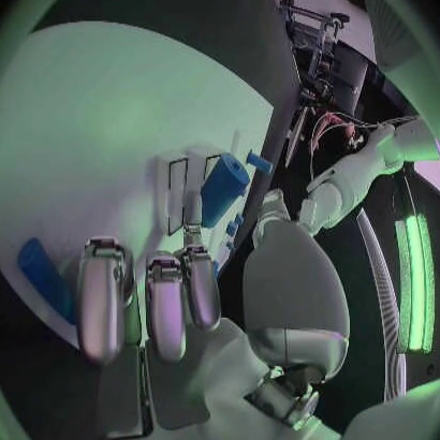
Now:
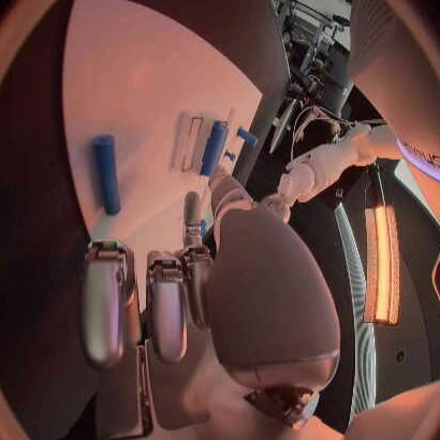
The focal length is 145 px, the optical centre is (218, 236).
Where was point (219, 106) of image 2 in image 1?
[219, 134]
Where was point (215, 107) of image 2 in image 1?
[213, 136]
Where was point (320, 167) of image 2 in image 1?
[346, 185]
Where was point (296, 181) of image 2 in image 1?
[321, 206]
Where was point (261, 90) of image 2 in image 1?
[271, 103]
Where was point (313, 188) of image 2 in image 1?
[340, 211]
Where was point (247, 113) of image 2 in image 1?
[256, 133]
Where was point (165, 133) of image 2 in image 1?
[134, 193]
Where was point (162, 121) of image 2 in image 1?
[123, 180]
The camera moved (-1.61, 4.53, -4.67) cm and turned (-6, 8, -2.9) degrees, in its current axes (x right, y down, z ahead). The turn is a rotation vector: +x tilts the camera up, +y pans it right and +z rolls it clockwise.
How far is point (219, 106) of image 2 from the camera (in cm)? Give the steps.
Same point in image 1: (219, 134)
Lens distortion: too large to triangulate
Estimated depth ≈ 17.1 cm
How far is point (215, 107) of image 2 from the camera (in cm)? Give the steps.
Same point in image 1: (213, 136)
Lens distortion: too large to triangulate
Estimated depth ≈ 16.4 cm
